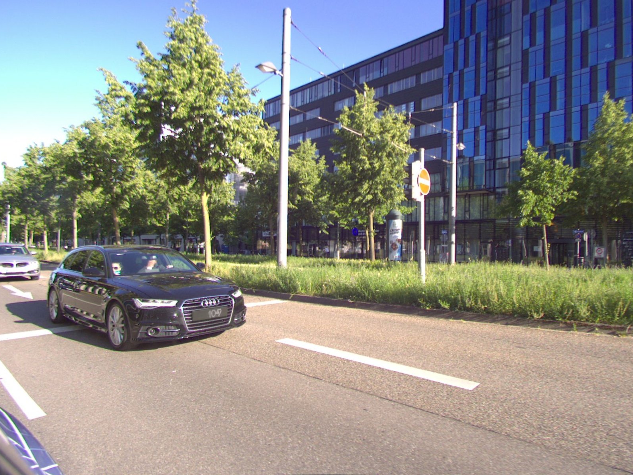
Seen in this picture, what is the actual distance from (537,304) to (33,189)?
139 feet

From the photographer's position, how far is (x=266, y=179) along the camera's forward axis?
33.7m

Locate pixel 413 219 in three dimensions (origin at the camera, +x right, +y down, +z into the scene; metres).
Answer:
(12.68, -2.32, 51.04)

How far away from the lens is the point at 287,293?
10576 millimetres

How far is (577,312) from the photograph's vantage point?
670 centimetres

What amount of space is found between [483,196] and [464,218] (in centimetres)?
324

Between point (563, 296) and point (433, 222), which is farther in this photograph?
point (433, 222)

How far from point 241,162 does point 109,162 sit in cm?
1042

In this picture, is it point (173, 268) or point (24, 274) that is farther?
point (24, 274)

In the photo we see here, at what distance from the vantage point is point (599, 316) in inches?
256

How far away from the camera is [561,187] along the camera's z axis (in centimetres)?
1655

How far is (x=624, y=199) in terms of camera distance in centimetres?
2628

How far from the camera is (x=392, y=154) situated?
74.9 feet

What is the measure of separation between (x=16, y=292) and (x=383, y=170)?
54.6ft

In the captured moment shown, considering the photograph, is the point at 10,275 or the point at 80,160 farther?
the point at 80,160

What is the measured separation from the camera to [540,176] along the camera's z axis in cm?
1614

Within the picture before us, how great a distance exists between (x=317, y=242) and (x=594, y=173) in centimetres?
4333

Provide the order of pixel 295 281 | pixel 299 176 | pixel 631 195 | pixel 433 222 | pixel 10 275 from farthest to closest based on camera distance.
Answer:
pixel 433 222, pixel 299 176, pixel 631 195, pixel 10 275, pixel 295 281

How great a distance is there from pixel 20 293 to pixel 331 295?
32.2ft

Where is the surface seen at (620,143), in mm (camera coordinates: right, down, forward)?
(18552, -5571, 23378)

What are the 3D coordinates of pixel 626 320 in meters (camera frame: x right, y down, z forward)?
(5.10, 1.32, 6.31)

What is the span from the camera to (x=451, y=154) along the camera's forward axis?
20.3 meters

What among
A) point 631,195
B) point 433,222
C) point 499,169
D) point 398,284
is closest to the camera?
point 398,284
